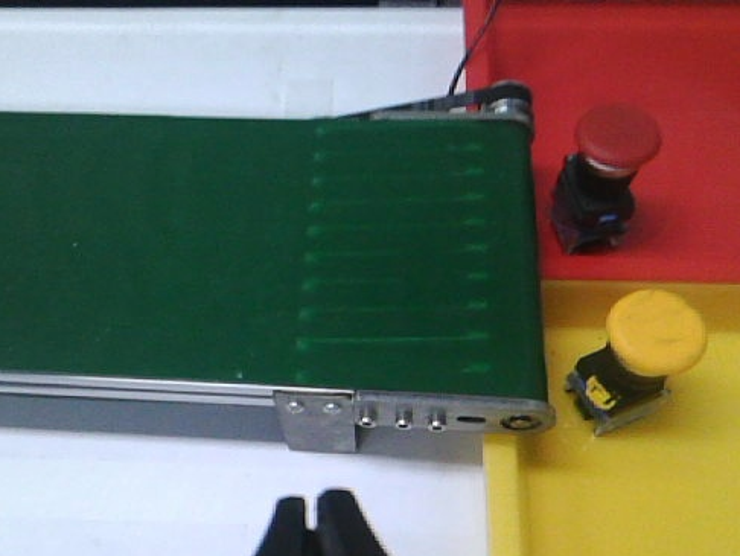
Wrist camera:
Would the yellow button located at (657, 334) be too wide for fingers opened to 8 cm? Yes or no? No.
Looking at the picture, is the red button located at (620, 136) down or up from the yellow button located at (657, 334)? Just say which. Up.
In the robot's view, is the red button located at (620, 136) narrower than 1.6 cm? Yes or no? No.
